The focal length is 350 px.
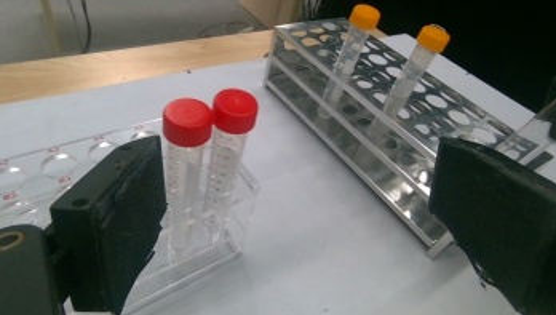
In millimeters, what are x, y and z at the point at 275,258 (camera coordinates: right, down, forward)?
(-2, 71, 248)

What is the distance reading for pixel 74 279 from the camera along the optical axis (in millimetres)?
64

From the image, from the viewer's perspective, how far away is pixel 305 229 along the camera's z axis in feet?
0.890

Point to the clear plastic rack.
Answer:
(21,176)

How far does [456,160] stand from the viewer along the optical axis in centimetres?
9.2

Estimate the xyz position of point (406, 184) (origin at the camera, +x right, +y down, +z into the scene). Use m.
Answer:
(0.105, 0.022, 0.288)

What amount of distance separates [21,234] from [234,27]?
2.138 meters

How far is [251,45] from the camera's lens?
1.651ft

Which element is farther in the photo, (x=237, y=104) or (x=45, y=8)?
(x=45, y=8)

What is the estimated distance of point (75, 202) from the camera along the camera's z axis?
6.2 cm

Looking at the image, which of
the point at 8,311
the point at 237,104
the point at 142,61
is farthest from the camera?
the point at 142,61

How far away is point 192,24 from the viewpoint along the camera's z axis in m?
1.964

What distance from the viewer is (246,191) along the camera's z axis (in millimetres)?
193

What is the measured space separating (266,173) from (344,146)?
78 millimetres

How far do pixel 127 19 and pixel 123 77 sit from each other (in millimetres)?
1737

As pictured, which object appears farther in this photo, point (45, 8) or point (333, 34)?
point (45, 8)

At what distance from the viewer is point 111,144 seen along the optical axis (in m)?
0.198

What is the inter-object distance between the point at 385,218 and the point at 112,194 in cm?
26.3
